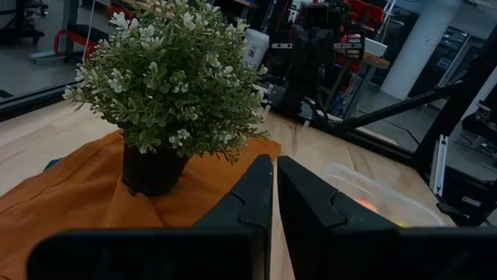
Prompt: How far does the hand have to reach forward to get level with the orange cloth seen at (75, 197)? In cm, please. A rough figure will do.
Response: 16

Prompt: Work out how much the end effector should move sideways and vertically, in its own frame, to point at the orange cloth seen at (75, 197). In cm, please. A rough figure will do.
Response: 19 to the left / 12 down

